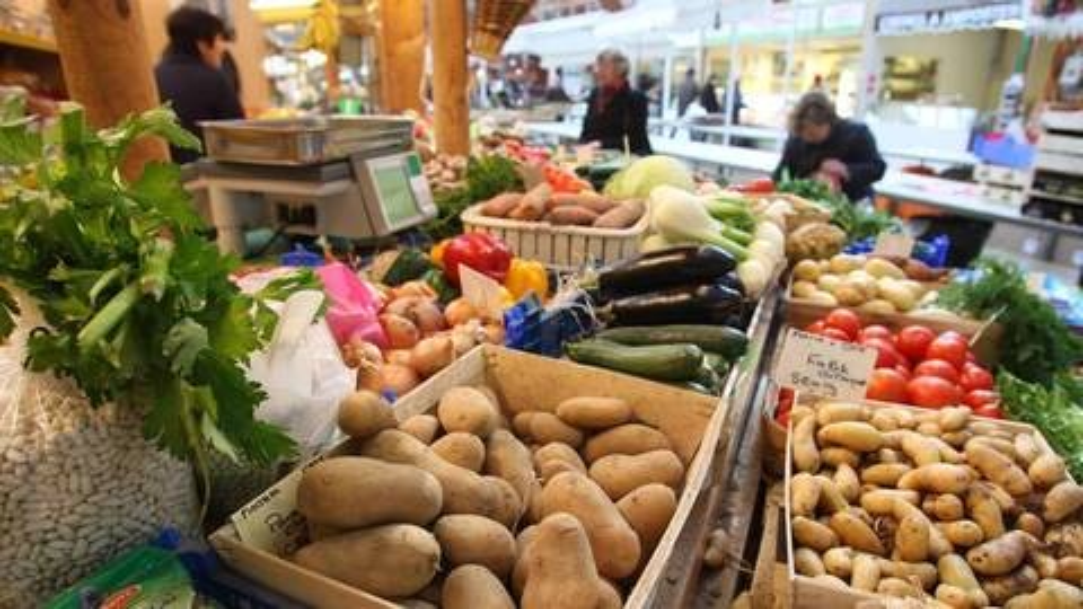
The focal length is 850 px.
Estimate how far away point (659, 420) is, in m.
0.848
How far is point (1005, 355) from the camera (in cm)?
122.8
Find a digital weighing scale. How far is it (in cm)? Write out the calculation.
Pixel: (312, 179)
Endpoints: (199, 179), (427, 181)
Span in the image = sqrt((427 - 199)**2 + (181 - 179)**2) = 228 px
Real span ~ 37.3 cm
Depth = focal length * real span / span in the image = 850 * 37.3 / 228 = 139.1 cm
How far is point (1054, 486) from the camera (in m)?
0.842
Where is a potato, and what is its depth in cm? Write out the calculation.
Pixel: (450, 479)
Endpoints: (373, 436), (517, 517)
Span in the image = sqrt((517 - 373)**2 + (517 - 436)**2) = 165 px
Real span ~ 13.6 cm
Depth = focal length * real span / span in the image = 850 * 13.6 / 165 = 70.1 cm
